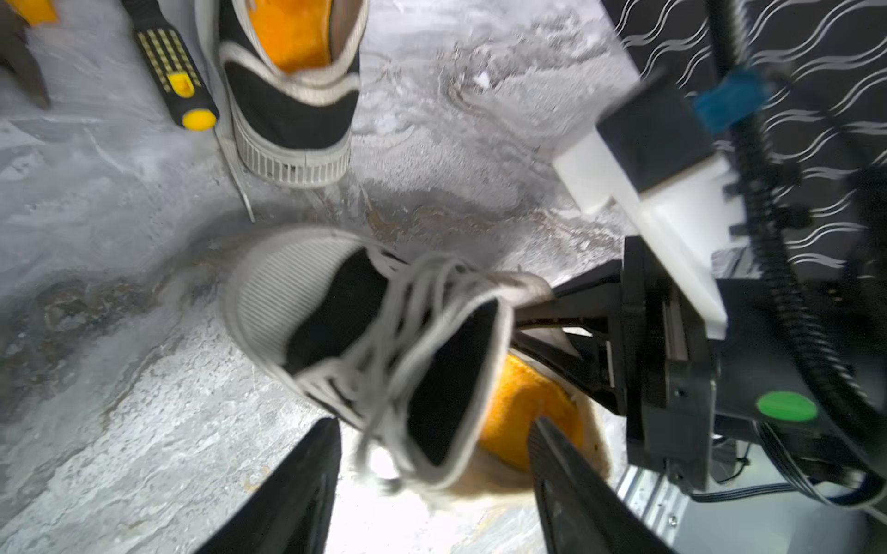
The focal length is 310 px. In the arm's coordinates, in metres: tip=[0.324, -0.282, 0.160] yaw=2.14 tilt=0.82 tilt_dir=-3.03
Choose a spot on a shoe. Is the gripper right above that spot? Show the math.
Shoe: pixel (284, 87)
Going straight down, the gripper lands at: (350, 386)
Gap right in the image ≈ -0.058 m
Gap up in the image ≈ 0.150 m
Image right, in the arm's axes = (cos(yaw), sin(yaw)) = (cos(2.14), sin(2.14)) = (-0.539, 0.842)
Image up, in the arm's axes = (-sin(yaw), cos(yaw)) = (-0.842, -0.539)
Move = gap right · image right + gap up · image up = -0.058 · (-0.539, 0.842) + 0.150 · (-0.842, -0.539) = (-0.095, -0.130) m
New position = tip + move = (0.324, -0.282) + (-0.095, -0.130) = (0.229, -0.412) m
Length of the move = √((-0.095)² + (-0.130)²) = 0.161 m
Lined up (within 0.02 m)? 0.161 ≥ 0.02, so no
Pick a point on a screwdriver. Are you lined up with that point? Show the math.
Screwdriver: pixel (180, 83)
Going straight down, the gripper lands at: (350, 386)
Gap right in the image ≈ -0.117 m
Gap up in the image ≈ 0.170 m
Image right, in the arm's axes = (cos(yaw), sin(yaw)) = (cos(2.14), sin(2.14)) = (-0.539, 0.842)
Image up, in the arm's axes = (-sin(yaw), cos(yaw)) = (-0.842, -0.539)
Move = gap right · image right + gap up · image up = -0.117 · (-0.539, 0.842) + 0.170 · (-0.842, -0.539) = (-0.080, -0.190) m
New position = tip + move = (0.324, -0.282) + (-0.080, -0.190) = (0.244, -0.472) m
Length of the move = √((-0.080)² + (-0.190)²) = 0.206 m
Lined up (within 0.02 m)? 0.206 ≥ 0.02, so no
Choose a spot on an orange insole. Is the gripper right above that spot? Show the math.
Orange insole: pixel (291, 24)
Going straight down, the gripper lands at: (350, 386)
Gap right in the image ≈ -0.063 m
Gap up in the image ≈ 0.232 m
Image right, in the arm's axes = (cos(yaw), sin(yaw)) = (cos(2.14), sin(2.14)) = (-0.539, 0.842)
Image up, in the arm's axes = (-sin(yaw), cos(yaw)) = (-0.842, -0.539)
Move = gap right · image right + gap up · image up = -0.063 · (-0.539, 0.842) + 0.232 · (-0.842, -0.539) = (-0.161, -0.178) m
New position = tip + move = (0.324, -0.282) + (-0.161, -0.178) = (0.163, -0.460) m
Length of the move = √((-0.161)² + (-0.178)²) = 0.240 m
Lined up (within 0.02 m)? 0.240 ≥ 0.02, so no
